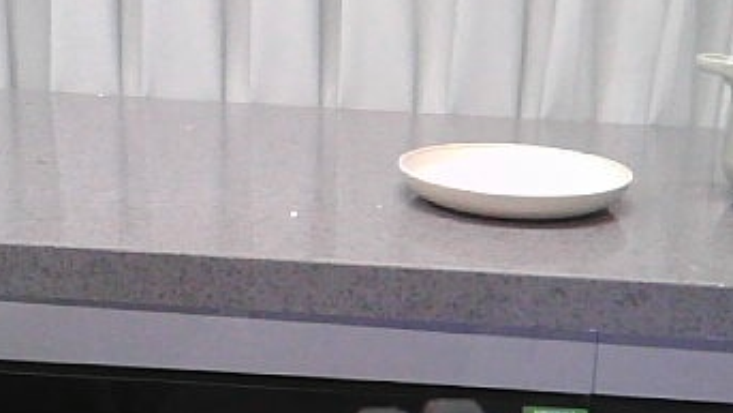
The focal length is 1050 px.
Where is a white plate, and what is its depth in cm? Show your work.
Position in the image: (494, 180)
Endpoints: (402, 174), (628, 187)
Apparent size = √((628 − 402)² + (187 − 174)²) = 226 px
Real size ≈ 18.8 cm
Distance = focal length × real size ÷ apparent size = 1050 × 18.8 ÷ 226 = 87.3 cm
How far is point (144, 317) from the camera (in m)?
0.74
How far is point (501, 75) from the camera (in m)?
1.35
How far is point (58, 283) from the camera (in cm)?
73.0
